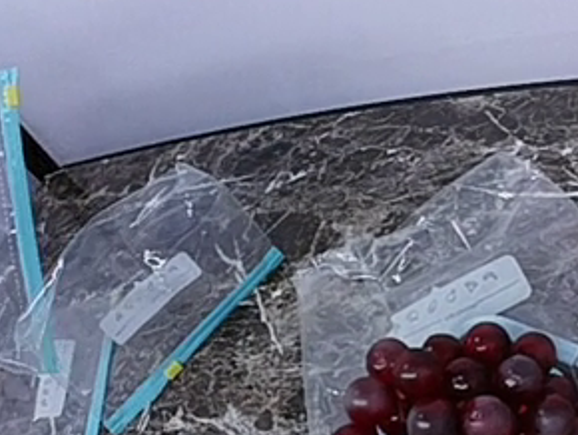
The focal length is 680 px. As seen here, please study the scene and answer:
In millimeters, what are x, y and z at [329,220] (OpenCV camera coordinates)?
(34, 3, 577)

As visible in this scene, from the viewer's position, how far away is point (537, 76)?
23.13 inches

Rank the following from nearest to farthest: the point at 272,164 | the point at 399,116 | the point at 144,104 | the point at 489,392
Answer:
1. the point at 489,392
2. the point at 399,116
3. the point at 272,164
4. the point at 144,104

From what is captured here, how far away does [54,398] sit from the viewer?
23.25 inches

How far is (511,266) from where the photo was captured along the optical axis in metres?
0.423

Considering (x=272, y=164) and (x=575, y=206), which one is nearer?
(x=575, y=206)

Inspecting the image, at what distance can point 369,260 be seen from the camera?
19.15 inches

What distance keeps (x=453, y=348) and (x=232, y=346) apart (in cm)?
28.0

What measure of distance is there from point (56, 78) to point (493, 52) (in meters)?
0.575

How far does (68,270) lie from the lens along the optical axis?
756 millimetres

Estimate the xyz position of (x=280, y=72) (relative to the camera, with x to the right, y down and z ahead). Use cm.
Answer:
(-1.1, -15.3, 71.9)

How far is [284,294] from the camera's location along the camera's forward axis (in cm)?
54.0

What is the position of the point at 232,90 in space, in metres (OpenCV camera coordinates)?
(-0.065, -0.143, 0.768)

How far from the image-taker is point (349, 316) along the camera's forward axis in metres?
0.470

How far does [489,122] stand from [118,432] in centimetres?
40.2

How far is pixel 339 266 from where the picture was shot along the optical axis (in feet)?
1.617

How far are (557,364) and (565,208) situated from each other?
17.9 cm

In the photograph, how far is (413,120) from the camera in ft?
2.022

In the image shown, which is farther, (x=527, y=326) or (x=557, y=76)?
(x=557, y=76)

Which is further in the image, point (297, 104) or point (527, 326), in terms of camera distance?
point (297, 104)

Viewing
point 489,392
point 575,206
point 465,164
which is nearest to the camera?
point 489,392

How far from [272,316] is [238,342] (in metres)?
0.034

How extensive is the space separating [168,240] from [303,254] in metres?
0.179
